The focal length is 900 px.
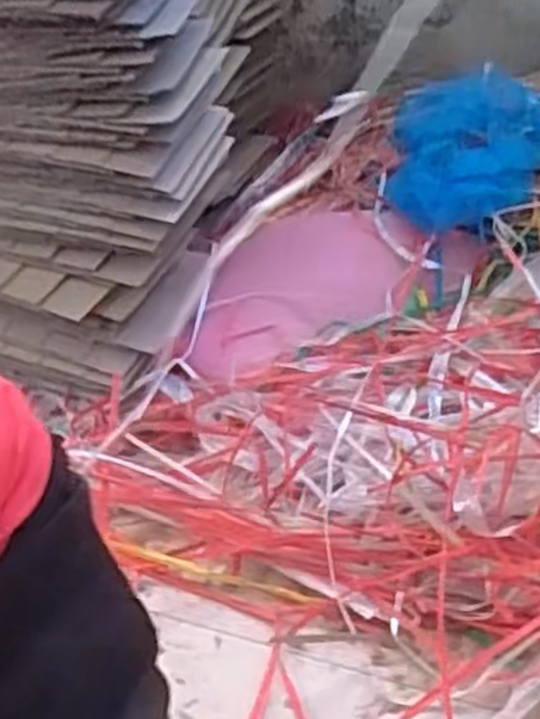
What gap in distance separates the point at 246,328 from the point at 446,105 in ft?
1.20

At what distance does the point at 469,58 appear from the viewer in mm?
1300

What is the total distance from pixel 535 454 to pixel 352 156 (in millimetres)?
503

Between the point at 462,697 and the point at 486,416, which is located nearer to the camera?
the point at 462,697

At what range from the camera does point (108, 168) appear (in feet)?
3.03

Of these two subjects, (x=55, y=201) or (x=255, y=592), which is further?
(x=55, y=201)

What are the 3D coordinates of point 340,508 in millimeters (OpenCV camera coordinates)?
(65, 138, 827)

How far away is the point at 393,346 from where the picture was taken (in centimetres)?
93.8

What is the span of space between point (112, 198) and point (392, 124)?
0.38m

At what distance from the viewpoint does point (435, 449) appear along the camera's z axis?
80.0 cm

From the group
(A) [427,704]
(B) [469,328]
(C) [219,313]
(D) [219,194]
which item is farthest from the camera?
(D) [219,194]

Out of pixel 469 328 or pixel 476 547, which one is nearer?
pixel 476 547

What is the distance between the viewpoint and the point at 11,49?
88.9 cm

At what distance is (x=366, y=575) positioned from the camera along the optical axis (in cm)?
80.2

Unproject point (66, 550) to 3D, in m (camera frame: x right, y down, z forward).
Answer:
(-0.080, 0.076, 0.352)

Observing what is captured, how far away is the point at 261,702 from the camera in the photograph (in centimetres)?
76.0

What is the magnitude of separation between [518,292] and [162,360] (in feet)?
1.28

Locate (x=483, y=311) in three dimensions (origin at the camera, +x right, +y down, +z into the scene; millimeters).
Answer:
(225, -50, 953)

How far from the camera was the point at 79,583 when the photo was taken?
1.120 ft

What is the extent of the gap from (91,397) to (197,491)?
199mm

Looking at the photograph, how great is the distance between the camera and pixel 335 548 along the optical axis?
0.82m

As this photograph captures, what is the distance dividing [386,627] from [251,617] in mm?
128

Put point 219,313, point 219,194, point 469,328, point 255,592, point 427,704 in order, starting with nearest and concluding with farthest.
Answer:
point 427,704 → point 255,592 → point 469,328 → point 219,313 → point 219,194
